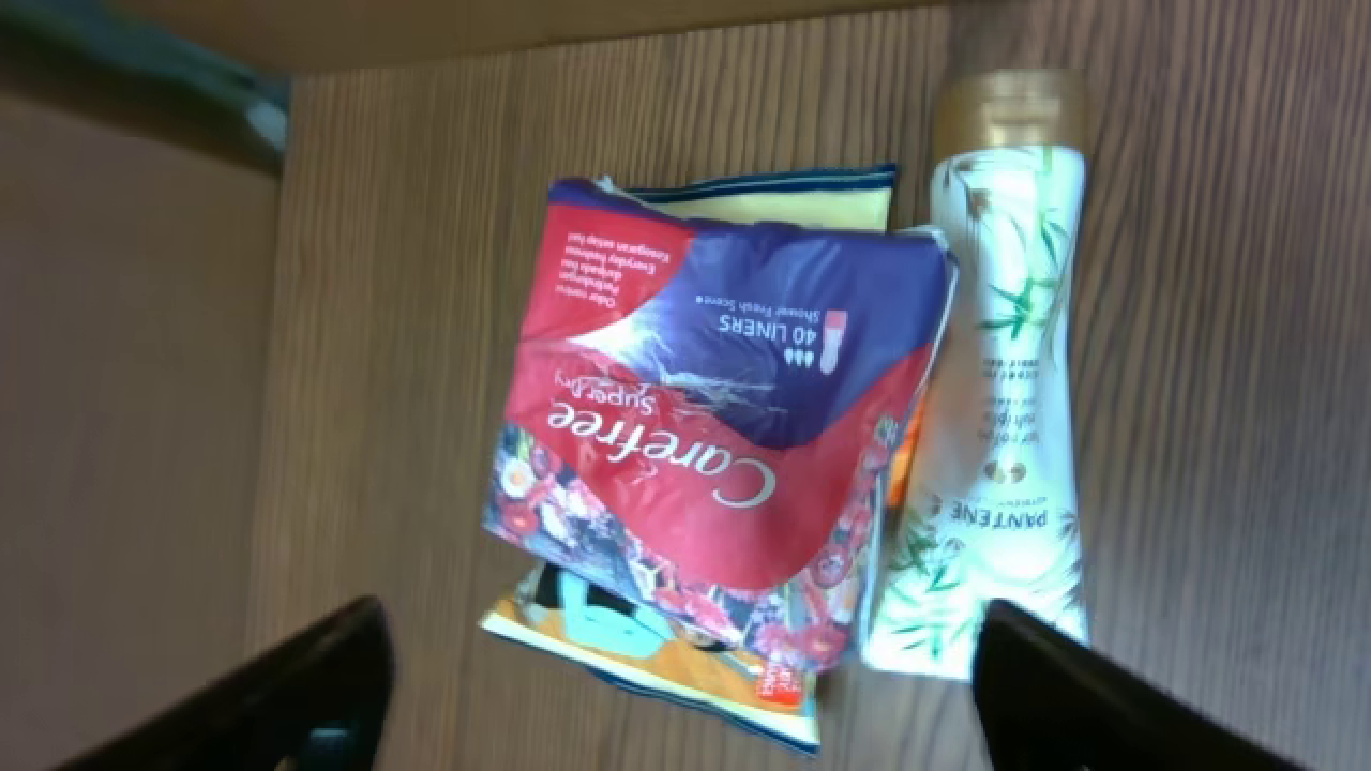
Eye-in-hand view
depth from camera for the gold cap
I need it in centimeters.
22.0
Estimate, in the real 3D scene, the distance from the packet at 725,341 to the gold cap at 1007,108. I need it in centimeters.
12.0
How about the packet at 725,341, does it exceed 7cm across? Return a boolean.
True
For this image, determine the depth of the packet at 725,341. I need it in centimeters.
20.2
